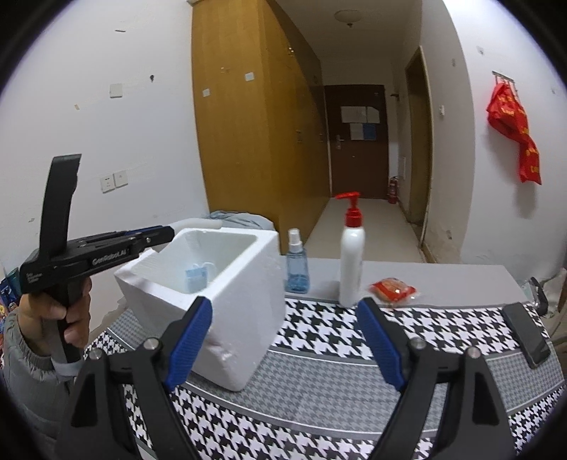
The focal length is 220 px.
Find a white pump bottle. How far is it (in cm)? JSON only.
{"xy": [351, 262], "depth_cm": 33.0}
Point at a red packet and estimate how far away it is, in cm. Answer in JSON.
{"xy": [392, 288], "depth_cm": 36.3}
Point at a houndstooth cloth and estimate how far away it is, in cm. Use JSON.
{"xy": [354, 389], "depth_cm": 22.3}
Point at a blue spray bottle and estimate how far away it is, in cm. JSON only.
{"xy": [296, 265], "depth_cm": 40.7}
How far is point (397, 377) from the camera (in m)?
0.06
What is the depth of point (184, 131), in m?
1.29
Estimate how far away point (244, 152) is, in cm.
137.4
